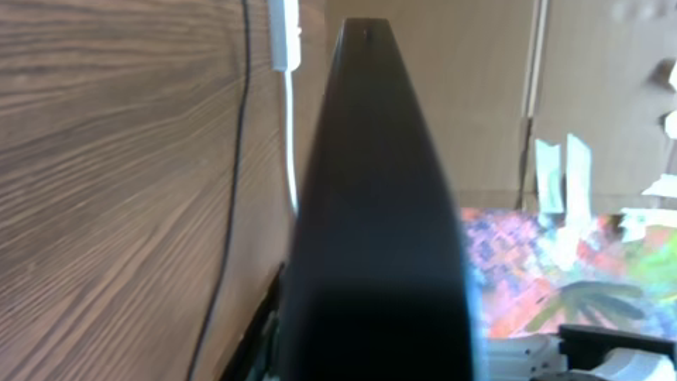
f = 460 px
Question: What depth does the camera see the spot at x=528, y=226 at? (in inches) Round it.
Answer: around 42in

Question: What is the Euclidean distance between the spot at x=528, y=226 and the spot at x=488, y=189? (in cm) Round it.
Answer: around 14cm

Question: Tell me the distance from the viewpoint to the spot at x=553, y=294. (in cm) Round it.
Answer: around 111cm

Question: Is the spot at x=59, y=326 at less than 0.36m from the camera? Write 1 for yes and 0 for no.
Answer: 1

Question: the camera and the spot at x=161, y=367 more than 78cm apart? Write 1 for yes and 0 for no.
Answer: 0

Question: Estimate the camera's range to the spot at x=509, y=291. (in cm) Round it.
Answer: around 113cm

